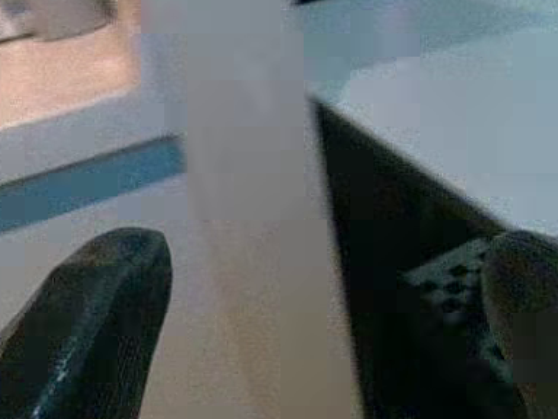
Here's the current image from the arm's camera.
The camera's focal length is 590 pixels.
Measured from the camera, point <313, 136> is 42.6 centimeters away.
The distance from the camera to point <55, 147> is 37.7 centimeters.
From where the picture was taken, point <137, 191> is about 41.9 centimeters away.
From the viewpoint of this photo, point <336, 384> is 55.5 centimeters away.
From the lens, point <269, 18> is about 37.5 centimeters away.
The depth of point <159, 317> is 9.8 centimeters.
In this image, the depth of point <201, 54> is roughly 37.5 centimeters.
